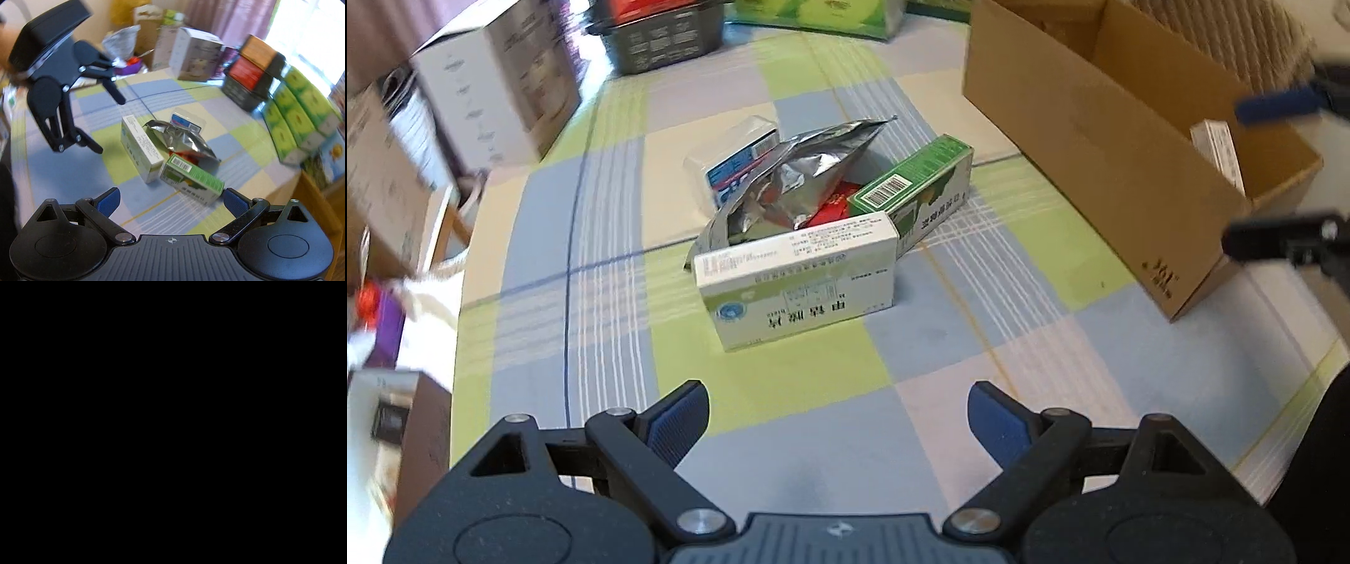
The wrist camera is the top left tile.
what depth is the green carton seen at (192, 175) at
288 mm.
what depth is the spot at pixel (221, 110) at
543 mm.
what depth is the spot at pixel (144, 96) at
488 mm.
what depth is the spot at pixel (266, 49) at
427 mm.
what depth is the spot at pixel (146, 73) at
581 mm.
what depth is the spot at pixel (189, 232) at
268 mm.
